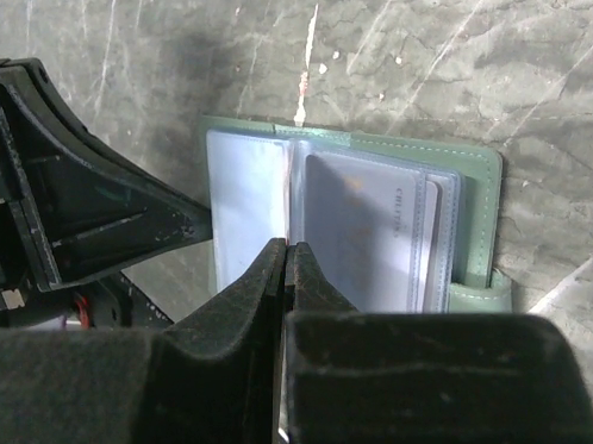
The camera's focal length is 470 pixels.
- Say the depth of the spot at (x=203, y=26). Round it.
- 23 centimetres
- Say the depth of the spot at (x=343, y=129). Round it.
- 19 centimetres
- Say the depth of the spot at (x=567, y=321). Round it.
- 15 centimetres
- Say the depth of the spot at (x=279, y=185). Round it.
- 21 centimetres
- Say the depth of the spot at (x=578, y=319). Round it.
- 14 centimetres
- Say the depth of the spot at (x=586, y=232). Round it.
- 14 centimetres
